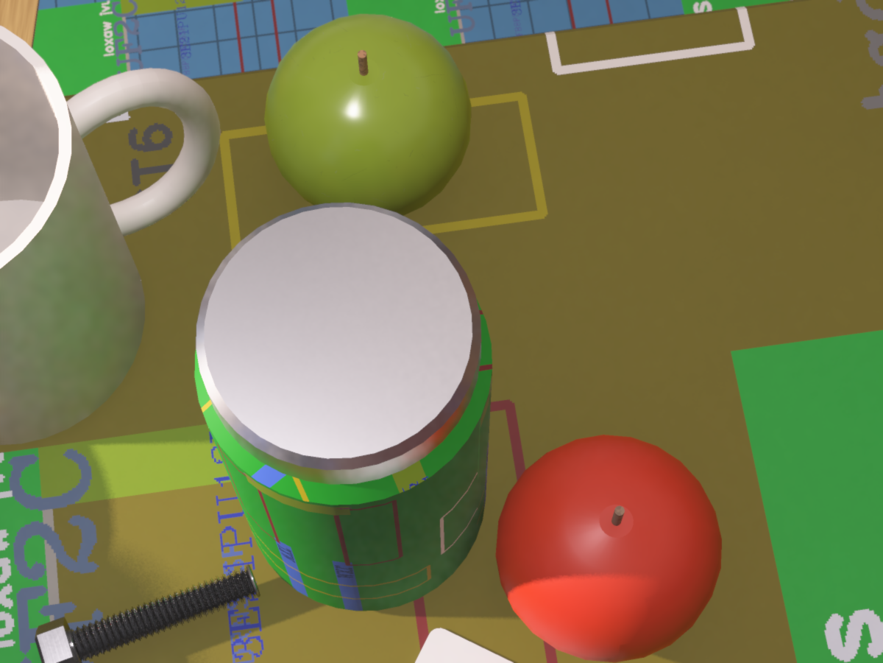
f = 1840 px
Is it the case that the jar at <349, 401> lies farther from the camera than the mug at <76, 236>? Answer yes or no.
no
Which one is less deep in the scene, the surface at <226, 318> or the bolt at <140, 620>?
the surface at <226, 318>
Please tell me the depth of the surface at <67, 407> as seen from the camera.
approx. 52.2 centimetres
What distance is the surface at <312, 594> from the camera at?
approx. 50.6 centimetres
How far into the scene is the surface at <167, 57>, counting from the camera?
approx. 157.0 centimetres
Given the surface at <19, 210> and the surface at <446, 545>, return the one farther from the camera.
the surface at <19, 210>
Based on this photo, what's the distance between the bolt at <140, 620> and the mug at <76, 236>?
approx. 11.3 centimetres
